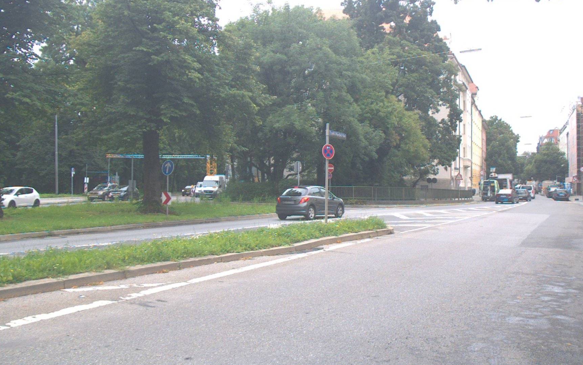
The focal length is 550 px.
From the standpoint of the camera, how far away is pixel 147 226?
68.0ft

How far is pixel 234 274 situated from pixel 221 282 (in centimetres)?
58

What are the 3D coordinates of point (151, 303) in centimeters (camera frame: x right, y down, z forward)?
(-176, 145, 694)

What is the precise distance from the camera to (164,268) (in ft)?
30.1

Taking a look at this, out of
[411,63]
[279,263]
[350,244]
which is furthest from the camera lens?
[411,63]

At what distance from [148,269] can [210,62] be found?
1608 centimetres

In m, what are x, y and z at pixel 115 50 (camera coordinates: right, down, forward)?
(-7.29, -5.21, 22.70)

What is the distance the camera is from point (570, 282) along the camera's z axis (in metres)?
8.99

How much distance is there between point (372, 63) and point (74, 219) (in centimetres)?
3370

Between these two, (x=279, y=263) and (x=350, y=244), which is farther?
(x=350, y=244)

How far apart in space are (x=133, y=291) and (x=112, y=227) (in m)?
12.6

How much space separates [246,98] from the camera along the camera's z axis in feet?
75.3

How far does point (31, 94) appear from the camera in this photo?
22.5 meters

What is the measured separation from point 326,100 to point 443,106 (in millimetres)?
24498

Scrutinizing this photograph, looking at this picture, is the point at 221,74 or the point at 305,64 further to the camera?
the point at 305,64

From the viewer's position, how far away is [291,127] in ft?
127

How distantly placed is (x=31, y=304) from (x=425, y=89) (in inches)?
2038

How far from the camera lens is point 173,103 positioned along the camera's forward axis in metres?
22.7

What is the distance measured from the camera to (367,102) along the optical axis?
142 feet

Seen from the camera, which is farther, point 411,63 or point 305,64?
point 411,63

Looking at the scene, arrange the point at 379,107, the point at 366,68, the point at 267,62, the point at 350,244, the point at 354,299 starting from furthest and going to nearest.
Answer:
the point at 366,68 > the point at 379,107 > the point at 267,62 > the point at 350,244 > the point at 354,299

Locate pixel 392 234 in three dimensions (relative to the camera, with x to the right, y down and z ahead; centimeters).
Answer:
(314, 153, 1688)

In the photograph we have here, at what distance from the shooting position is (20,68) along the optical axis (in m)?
20.1
